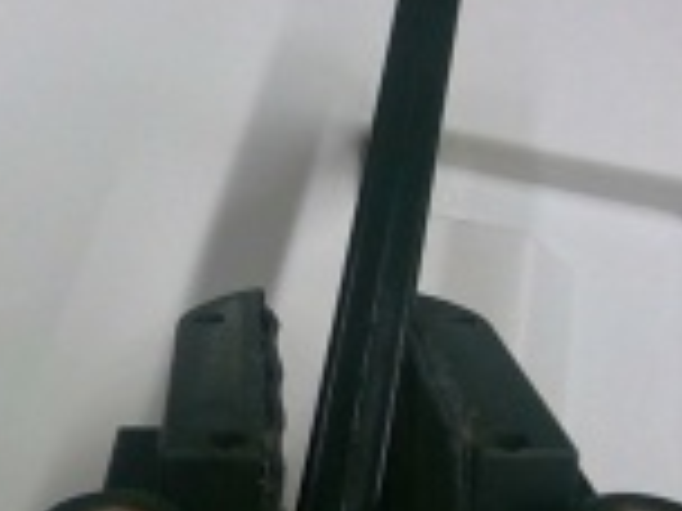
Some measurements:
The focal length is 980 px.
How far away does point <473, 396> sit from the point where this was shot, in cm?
8.5 cm.
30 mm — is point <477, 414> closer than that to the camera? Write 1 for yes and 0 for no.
0
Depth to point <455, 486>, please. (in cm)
7.7 cm.
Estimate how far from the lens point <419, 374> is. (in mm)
90 mm.
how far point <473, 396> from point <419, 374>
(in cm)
0.6 cm.
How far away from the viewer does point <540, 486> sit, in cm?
7.7 cm.
